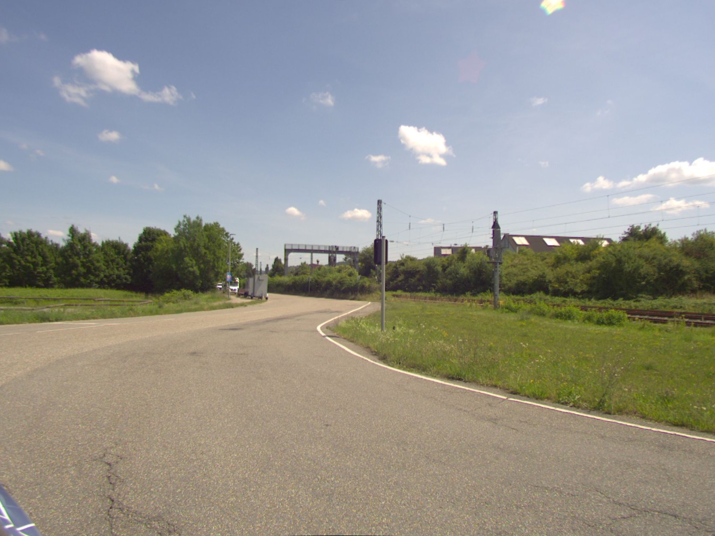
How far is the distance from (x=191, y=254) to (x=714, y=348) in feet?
161

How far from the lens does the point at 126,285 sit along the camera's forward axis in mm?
74756

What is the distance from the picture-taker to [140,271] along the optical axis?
2738 inches

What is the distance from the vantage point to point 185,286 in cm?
5356

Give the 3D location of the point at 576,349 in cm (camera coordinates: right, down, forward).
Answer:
(558, 201, 1159)

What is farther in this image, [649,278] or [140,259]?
[140,259]

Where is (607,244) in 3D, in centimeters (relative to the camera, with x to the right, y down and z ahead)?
(2966, -272, 5406)

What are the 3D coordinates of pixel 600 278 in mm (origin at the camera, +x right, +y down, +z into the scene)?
(24284, 972, 45479)

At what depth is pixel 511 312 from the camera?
97.3 ft

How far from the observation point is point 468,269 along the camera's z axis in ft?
218

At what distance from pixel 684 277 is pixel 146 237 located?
69353 mm

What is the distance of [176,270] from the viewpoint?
52963 millimetres

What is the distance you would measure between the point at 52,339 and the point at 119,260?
233 feet

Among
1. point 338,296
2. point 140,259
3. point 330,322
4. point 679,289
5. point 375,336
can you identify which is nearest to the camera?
point 375,336

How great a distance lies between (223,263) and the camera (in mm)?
54401

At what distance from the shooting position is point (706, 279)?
42.3 m

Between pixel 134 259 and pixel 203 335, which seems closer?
pixel 203 335

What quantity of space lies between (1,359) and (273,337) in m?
5.98

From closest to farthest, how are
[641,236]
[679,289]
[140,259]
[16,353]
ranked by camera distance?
1. [16,353]
2. [679,289]
3. [641,236]
4. [140,259]

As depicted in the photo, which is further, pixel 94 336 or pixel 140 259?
pixel 140 259

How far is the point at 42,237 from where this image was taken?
228 feet

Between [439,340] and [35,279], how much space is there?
3072 inches

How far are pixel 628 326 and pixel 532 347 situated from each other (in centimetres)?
1425
